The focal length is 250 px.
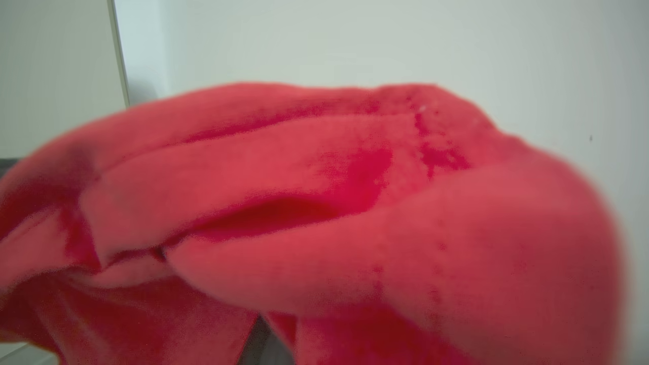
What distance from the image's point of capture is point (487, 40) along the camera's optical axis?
41.2cm

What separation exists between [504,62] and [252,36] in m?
0.51

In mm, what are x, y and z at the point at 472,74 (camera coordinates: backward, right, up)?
(-436, 268, 230)

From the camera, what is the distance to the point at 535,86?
0.40m

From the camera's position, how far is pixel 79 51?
514mm

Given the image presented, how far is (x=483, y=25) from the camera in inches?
15.97

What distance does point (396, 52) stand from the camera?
1.536ft

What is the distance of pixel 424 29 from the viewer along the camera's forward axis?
438 mm

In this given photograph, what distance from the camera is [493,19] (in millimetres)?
398

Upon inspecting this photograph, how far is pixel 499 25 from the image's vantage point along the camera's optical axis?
39.8 centimetres

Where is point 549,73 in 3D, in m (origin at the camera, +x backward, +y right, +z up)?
(-0.388, 0.375, 0.214)

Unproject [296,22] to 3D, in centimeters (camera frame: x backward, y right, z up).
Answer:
(-51.9, -5.7, 38.3)

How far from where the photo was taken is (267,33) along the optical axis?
1.781 ft
